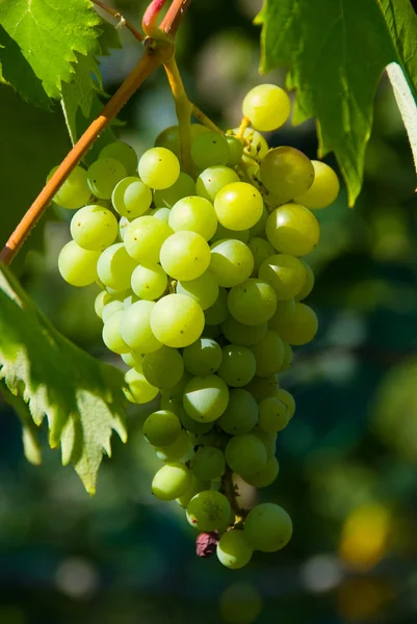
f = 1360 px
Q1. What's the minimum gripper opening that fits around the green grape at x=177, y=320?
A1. I'd put it at 18 mm.

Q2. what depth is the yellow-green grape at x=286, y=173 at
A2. Looks like 468 mm.

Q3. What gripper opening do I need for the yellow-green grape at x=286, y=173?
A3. It's about 18 mm across.

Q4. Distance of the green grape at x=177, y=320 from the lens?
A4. The camera is 445 mm from the green grape at x=177, y=320.

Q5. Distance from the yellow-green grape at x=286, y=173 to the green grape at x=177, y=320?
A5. It's about 67 mm.

